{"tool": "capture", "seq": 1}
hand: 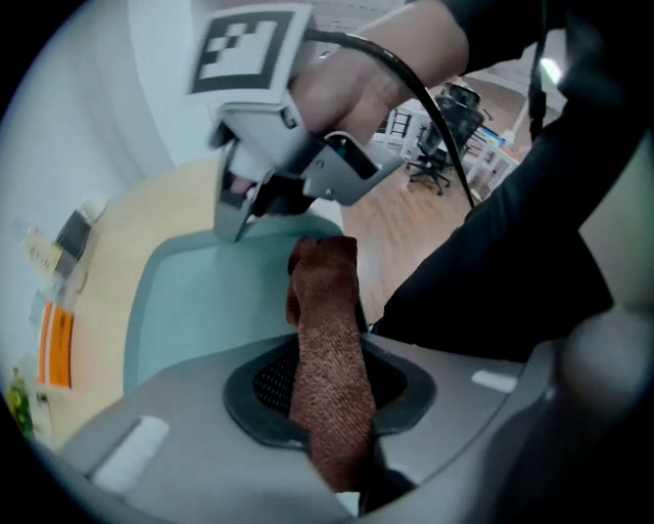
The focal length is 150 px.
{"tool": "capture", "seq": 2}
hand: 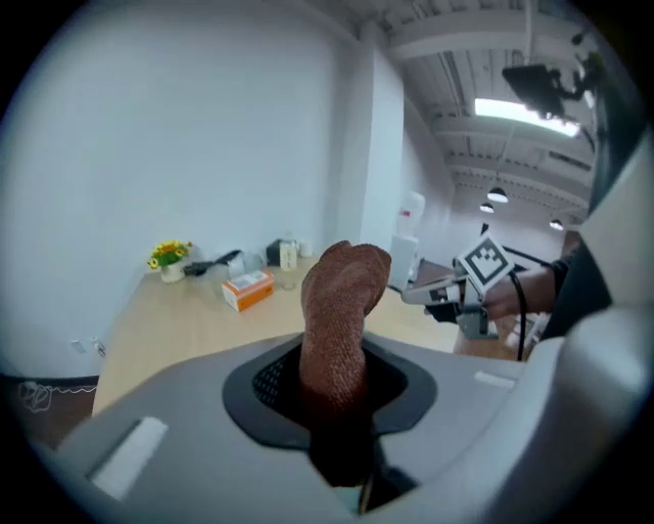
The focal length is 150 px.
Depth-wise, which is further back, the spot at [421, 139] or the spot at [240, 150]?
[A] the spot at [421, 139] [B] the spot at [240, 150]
[A] the spot at [421, 139]
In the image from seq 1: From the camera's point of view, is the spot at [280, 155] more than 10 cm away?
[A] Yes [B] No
[B] No
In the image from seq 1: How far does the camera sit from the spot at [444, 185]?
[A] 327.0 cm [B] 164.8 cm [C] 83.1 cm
[B] 164.8 cm
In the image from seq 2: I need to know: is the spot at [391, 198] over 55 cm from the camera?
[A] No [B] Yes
[B] Yes
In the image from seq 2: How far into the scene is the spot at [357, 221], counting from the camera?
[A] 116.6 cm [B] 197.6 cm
[A] 116.6 cm
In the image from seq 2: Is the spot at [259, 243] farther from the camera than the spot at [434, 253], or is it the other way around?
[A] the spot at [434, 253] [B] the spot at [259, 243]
[A] the spot at [434, 253]
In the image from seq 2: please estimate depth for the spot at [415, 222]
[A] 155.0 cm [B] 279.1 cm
[A] 155.0 cm
